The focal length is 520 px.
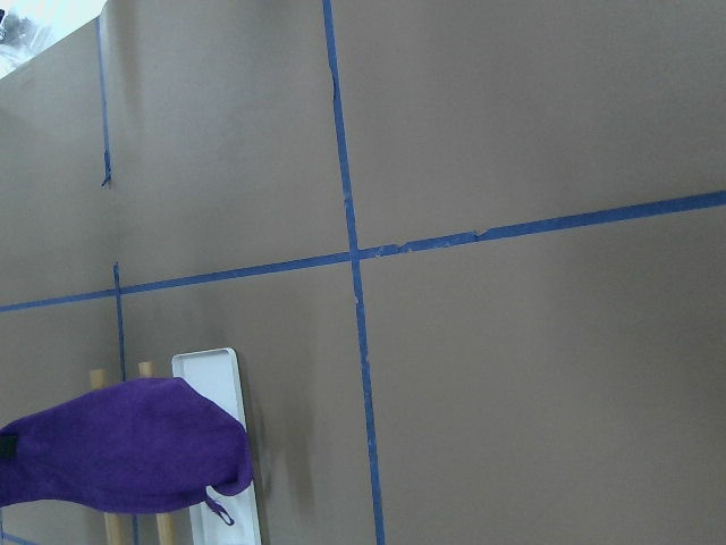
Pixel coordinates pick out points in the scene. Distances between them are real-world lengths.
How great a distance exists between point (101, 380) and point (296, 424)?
207 mm

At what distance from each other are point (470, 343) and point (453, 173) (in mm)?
151

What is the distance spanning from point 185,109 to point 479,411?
50.3cm

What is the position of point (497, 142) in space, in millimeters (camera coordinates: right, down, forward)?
(113, -109, 445)

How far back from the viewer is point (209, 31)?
0.64 meters

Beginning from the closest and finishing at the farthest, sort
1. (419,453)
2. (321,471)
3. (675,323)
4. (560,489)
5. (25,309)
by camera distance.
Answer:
(675,323), (560,489), (419,453), (321,471), (25,309)

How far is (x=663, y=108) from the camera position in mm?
378

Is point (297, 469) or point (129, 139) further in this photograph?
point (129, 139)

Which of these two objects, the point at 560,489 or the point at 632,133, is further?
the point at 560,489

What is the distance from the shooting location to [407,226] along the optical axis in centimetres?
49.1

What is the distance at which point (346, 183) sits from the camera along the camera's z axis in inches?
20.81

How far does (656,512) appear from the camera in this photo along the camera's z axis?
0.38 metres

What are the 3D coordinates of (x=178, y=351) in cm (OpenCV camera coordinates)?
(-23.8, 10.3, 67.1)

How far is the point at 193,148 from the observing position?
0.65 metres

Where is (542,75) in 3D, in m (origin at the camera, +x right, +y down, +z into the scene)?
(0.144, -0.158, 0.424)

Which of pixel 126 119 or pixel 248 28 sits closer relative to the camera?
pixel 248 28

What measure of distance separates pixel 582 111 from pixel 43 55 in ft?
2.78

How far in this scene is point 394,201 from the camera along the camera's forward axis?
0.50 m

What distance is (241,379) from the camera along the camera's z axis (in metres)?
0.61

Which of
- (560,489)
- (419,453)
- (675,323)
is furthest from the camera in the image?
(419,453)

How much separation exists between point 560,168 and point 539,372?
16.5 centimetres

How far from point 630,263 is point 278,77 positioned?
1.320 feet

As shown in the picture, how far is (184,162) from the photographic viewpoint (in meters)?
0.66
